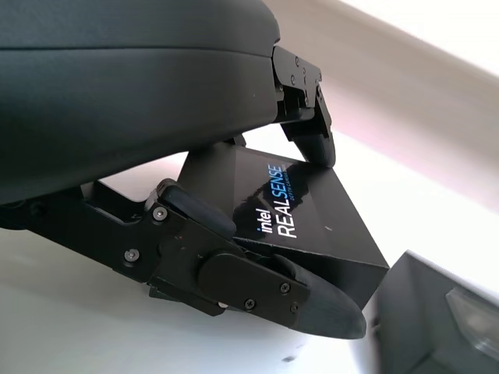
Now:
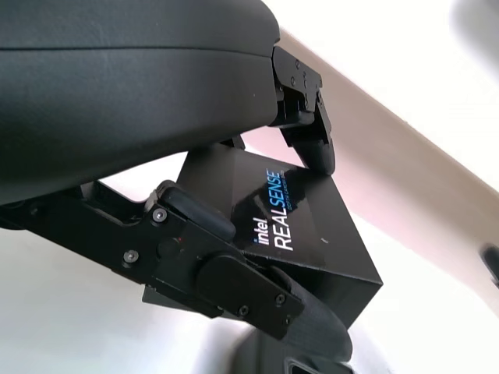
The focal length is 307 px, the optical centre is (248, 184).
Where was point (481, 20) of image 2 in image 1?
out of view
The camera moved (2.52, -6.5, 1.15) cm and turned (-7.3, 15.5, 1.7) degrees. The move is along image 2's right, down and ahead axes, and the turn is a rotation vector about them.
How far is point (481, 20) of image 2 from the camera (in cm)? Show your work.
Match in image 1: out of view, so can't triangulate
Depth ≈ 48.1 cm
